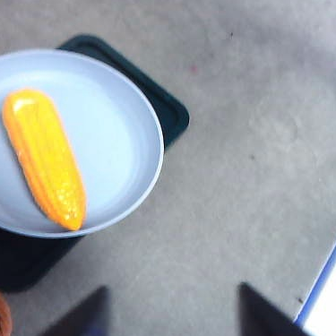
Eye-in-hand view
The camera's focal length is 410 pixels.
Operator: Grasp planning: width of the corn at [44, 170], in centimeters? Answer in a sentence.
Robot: To fit around the corn at [44, 170], the fingers should spread 4.7 cm.
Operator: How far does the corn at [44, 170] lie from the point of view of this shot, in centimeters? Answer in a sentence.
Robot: The corn at [44, 170] is at a depth of 35.2 cm.
